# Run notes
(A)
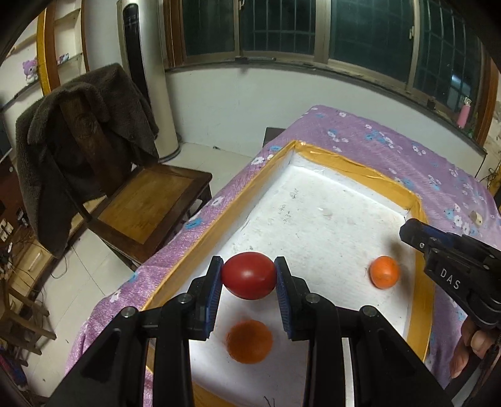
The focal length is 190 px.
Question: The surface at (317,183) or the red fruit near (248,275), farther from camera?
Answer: surface at (317,183)

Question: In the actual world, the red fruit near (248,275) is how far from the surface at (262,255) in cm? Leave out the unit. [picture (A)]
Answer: 1.6

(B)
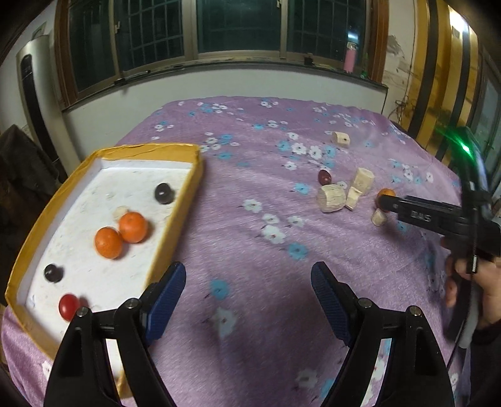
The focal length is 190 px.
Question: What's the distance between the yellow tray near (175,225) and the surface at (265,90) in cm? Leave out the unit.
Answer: 118.7

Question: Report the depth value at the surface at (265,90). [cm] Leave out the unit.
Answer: 105.4

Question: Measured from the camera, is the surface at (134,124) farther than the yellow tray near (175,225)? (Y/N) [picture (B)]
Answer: Y.

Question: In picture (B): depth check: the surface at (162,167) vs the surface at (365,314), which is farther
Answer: surface at (162,167)

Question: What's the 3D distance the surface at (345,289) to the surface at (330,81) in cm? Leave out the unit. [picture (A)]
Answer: 121.6

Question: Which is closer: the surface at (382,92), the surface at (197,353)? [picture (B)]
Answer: surface at (197,353)

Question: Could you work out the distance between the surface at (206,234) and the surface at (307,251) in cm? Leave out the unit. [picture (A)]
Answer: 10.2

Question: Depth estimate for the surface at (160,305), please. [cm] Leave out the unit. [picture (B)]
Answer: 7.3

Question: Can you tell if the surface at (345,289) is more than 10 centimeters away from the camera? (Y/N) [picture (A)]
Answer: Y.

